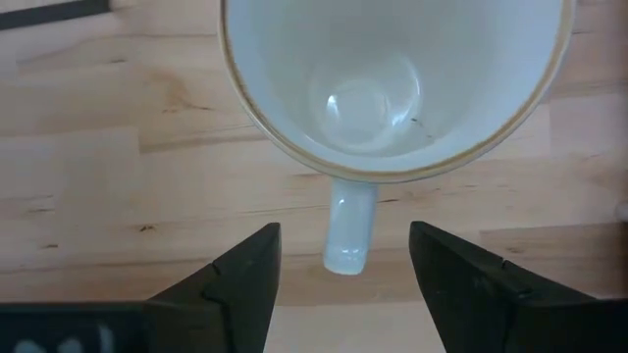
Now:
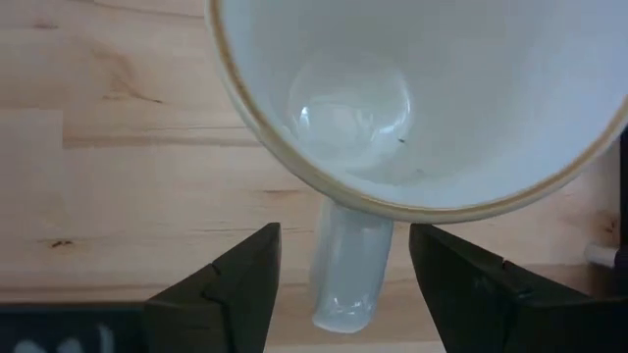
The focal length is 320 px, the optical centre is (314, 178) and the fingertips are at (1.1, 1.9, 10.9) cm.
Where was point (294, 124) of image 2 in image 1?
[316, 115]
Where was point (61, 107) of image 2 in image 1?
[132, 123]
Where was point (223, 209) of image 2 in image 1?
[264, 193]
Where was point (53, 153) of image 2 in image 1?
[131, 159]
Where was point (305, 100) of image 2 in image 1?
[329, 91]
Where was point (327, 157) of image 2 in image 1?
[352, 139]
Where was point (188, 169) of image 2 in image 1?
[235, 162]
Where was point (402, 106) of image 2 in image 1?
[413, 85]
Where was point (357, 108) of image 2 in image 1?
[375, 92]
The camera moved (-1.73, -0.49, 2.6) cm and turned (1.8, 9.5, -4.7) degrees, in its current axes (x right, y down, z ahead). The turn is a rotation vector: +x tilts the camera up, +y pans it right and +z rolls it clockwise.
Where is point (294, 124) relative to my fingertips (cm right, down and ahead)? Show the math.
Same point in image 1: (316, 115)
Lens distortion: small
With the camera's turn undone = (316, 115) rotated by (-1.8, -9.5, 4.7) degrees = (268, 123)
Parallax in x = 268 - 294 = -26 px
Pixels from centre = 268 - 314 = -46 px
Depth = (focal length * move right - pixels from centre * move ahead) / parallax = (320 * (-1.73) - (-46) * 2.6) / (-26) = (-553.6 - (-119.6)) / (-26) = -434 / (-26) = 16.7 cm
Right of the camera = (x - centre x) * depth / focal length = (294 - 314) * 16.7 / 320 = -1.0 cm
Down from the camera = (y - centre y) * depth / focal length = (124 - 178) * 16.7 / 320 = -2.8 cm
From the fingertips = (right, down, depth) - fingertips = (-1.0, -2.8, 16.7) - (1.1, 1.9, 10.9) = (-2.1, -4.7, 5.8) cm
Between the fingers? no
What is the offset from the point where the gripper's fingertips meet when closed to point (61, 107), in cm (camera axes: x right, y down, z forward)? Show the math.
Same point in image 1: (132, 123)
Lens distortion: small
With the camera's turn undone = (132, 123) rotated by (-1.8, -9.5, 4.7) degrees = (61, 109)
Parallax in y = 109 - 107 = 2 px, too small to triangulate
Depth ≈ 17.1 cm
Right of the camera ≈ -13.8 cm
Down from the camera ≈ -3.9 cm
From the fingertips = (right, down, depth) - fingertips = (-13.8, -3.9, 17.1) - (1.1, 1.9, 10.9) = (-14.9, -5.8, 6.2) cm
Between the fingers? no
